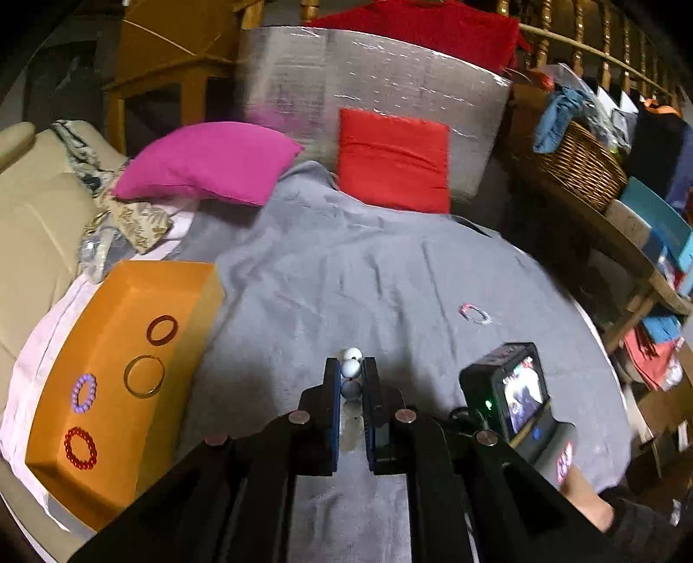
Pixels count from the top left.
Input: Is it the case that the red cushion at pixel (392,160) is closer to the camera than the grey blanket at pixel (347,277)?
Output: No.
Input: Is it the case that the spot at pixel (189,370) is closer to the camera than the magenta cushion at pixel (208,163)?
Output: Yes.
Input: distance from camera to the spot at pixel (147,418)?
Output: Roughly 21.8 cm.
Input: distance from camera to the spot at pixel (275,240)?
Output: Roughly 51.6 cm.
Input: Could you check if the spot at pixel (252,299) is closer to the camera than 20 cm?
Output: No.
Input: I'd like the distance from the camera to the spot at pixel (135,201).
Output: Roughly 43.7 cm.
